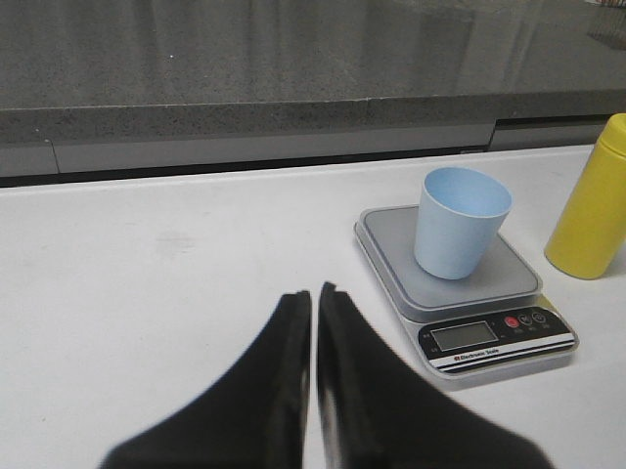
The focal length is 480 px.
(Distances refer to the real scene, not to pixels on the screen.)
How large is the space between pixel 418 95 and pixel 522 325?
13.10 inches

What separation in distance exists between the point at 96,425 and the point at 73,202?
0.934 ft

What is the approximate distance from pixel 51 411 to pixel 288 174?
37.7 centimetres

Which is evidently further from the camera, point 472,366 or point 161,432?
point 472,366

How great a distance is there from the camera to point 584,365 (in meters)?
0.421

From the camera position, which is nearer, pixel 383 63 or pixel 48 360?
pixel 48 360

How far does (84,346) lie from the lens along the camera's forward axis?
1.290 feet

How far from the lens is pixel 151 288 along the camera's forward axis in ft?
1.475

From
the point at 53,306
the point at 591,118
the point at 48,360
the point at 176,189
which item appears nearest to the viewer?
the point at 48,360

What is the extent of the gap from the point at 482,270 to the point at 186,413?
0.427 metres

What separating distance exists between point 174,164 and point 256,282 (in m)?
0.224

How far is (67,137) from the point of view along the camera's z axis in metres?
0.534

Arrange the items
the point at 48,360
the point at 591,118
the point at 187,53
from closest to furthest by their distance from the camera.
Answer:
the point at 48,360 < the point at 187,53 < the point at 591,118

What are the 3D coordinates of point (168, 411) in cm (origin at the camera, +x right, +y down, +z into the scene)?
(-10.6, 14.6, 35.4)

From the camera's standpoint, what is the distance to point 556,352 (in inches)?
16.02

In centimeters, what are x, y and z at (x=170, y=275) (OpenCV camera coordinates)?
(-13.9, 6.0, 46.7)

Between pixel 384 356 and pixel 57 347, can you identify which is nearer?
pixel 384 356

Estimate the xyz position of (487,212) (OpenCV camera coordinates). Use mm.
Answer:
(155, 0, 429)

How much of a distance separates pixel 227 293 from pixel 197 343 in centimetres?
6.1

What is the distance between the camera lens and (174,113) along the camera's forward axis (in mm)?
550

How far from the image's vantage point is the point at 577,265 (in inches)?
19.77

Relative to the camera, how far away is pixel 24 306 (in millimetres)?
421

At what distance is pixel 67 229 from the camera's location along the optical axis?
507mm
